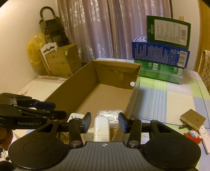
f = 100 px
The open cardboard box seen at (84, 81) lies at a distance from the point at (104, 7) of about 135.9 centimeters.
Looking through the camera, the open cardboard box seen at (84, 81) is about 39.6 centimeters away.
The point at (94, 28) appears at a camera distance of 134.2 centimeters.
The point at (168, 66) has a depth from the camera of 38.5 centimeters.
Measured from the camera, the farther of the point at (44, 119) and the point at (104, 7) is the point at (104, 7).
Taking depth into account, the point at (100, 37) and the point at (94, 28) are 20.3 centimeters apart.
